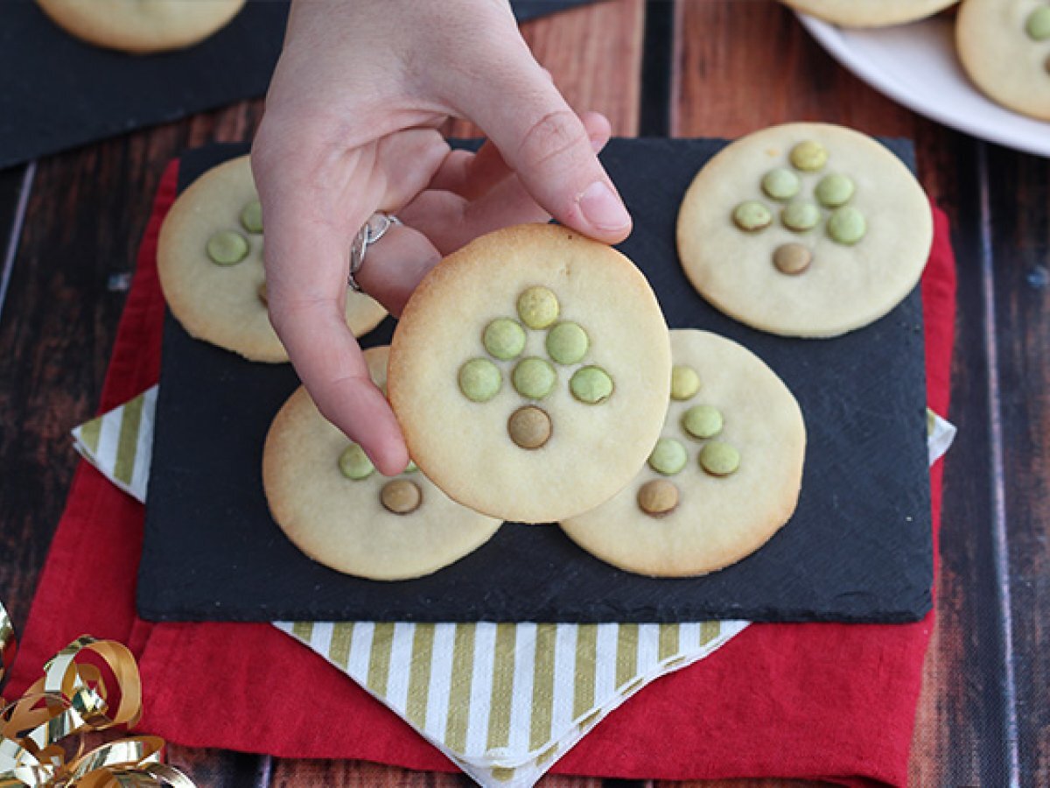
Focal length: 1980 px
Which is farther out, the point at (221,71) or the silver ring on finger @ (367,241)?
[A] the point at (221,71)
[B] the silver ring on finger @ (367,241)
[A]

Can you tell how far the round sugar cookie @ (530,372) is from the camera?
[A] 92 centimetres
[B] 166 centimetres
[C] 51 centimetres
[C]

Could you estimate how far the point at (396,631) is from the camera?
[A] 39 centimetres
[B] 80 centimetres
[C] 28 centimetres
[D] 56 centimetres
[D]

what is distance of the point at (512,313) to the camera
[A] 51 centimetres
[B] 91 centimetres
[A]

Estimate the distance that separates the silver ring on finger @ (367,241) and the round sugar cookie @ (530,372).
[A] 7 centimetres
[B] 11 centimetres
[A]

